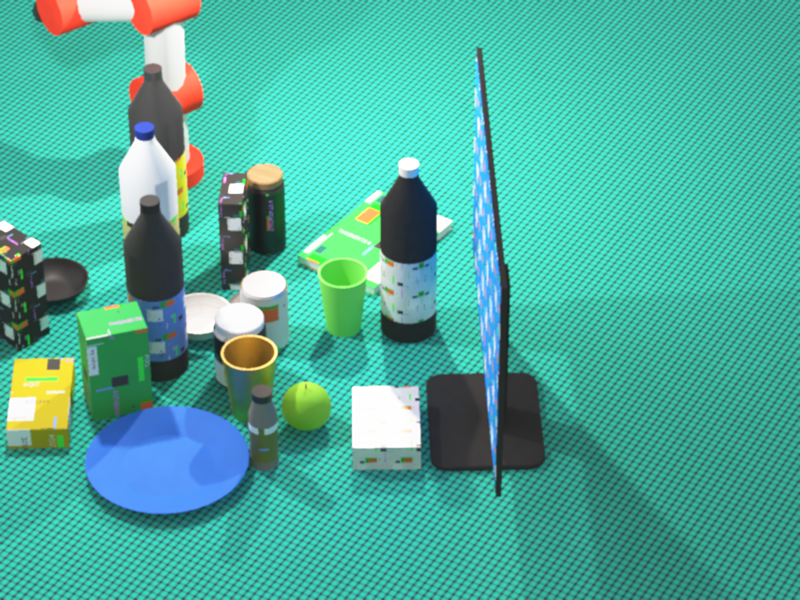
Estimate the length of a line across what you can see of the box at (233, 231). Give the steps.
True size ≈ 18.8 cm
Edge pixels: (231, 173), (236, 289)
Apparent size = √((236 − 231)² + (289 − 173)²) = 116 px
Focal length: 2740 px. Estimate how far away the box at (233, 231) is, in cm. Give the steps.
Distance from the camera = focal length × true size / apparent size = 2740 × 18.8 / 116 = 444.1 cm
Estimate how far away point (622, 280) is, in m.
4.418
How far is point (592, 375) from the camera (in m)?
4.226
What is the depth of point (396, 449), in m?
4.027
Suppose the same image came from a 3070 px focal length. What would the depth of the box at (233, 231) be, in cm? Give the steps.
Distance from the camera = focal length × true size / apparent size = 3070 × 18.8 / 116 = 497.6 cm
